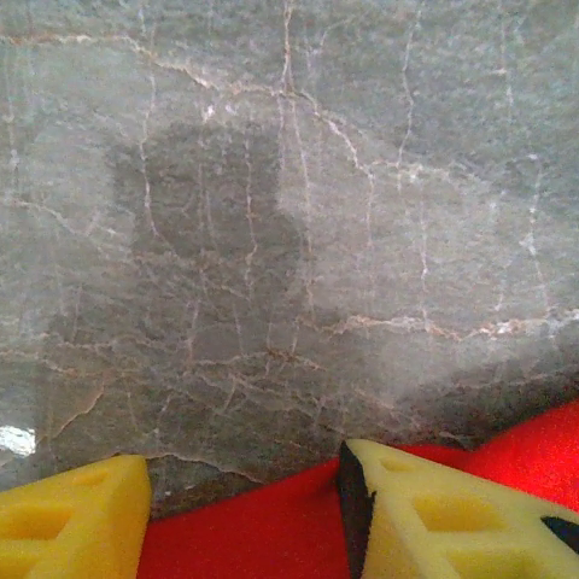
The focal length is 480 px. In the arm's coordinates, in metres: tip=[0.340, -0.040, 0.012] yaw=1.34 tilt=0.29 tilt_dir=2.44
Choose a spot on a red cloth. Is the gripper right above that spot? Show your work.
Red cloth: at (280, 530)
Going straight down, the gripper lands at: (240, 461)
Error right in the picture ≈ 0.007 m
Error up in the picture ≈ -0.014 m
Picture right, in the arm's axes = (cos(yaw), sin(yaw)) = (cos(1.34), sin(1.34)) = (0.229, 0.973)
Picture up, in the arm's axes = (-sin(yaw), cos(yaw)) = (-0.973, 0.229)
Move = error right × picture right + error up × picture up = 0.007 × (0.229, 0.973) + (-0.014) × (-0.973, 0.229) = (0.015, 0.004) m
New position = tip + move = (0.340, -0.040) + (0.015, 0.004) = (0.355, -0.036) m
Length of the move = √(0.015² + 0.004²) = 0.016 m
Lined up (within 0.02 m)? 0.016 < 0.02, so yes
